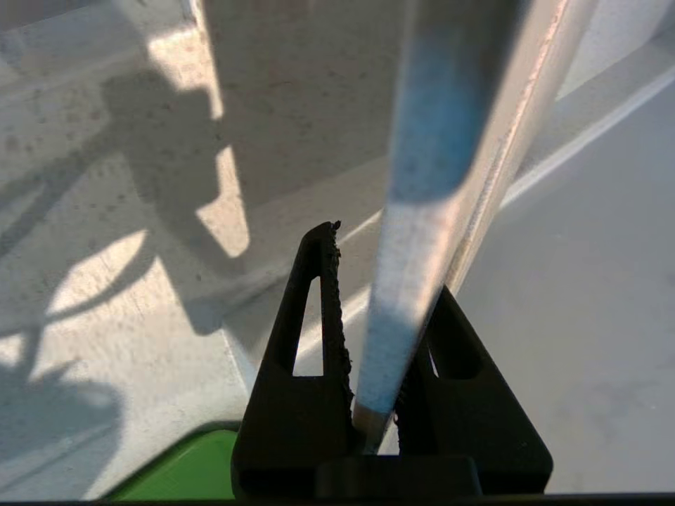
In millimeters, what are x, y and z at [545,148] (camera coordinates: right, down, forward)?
(178, -89, 395)

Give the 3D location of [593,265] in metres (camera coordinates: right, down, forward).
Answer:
(0.203, 0.010, 0.367)

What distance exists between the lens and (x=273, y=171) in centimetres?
21.3

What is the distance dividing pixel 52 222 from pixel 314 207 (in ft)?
0.431

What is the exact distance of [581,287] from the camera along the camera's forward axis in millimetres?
357

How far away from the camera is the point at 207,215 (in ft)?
0.681

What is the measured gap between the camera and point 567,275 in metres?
0.363

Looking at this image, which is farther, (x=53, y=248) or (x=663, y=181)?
(x=663, y=181)

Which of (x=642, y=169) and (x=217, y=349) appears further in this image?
(x=642, y=169)

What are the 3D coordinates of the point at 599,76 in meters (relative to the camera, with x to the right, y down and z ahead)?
(0.245, -0.165, 0.433)

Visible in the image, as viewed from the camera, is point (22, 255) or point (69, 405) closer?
point (22, 255)

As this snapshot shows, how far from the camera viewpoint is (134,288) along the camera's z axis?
0.695ft

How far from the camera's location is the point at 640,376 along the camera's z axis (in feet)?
1.052

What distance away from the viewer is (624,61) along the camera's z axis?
1.465 ft

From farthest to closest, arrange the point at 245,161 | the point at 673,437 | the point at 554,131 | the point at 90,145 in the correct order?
the point at 554,131 > the point at 673,437 > the point at 245,161 > the point at 90,145

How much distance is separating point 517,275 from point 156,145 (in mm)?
292

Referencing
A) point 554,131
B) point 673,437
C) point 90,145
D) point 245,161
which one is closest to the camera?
point 90,145

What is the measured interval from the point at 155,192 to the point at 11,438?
0.167 m

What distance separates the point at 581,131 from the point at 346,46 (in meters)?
0.308

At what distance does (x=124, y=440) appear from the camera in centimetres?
31.1

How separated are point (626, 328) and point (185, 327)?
12.21 inches

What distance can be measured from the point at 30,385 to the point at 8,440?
0.047 m

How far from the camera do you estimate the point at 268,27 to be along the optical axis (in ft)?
0.528
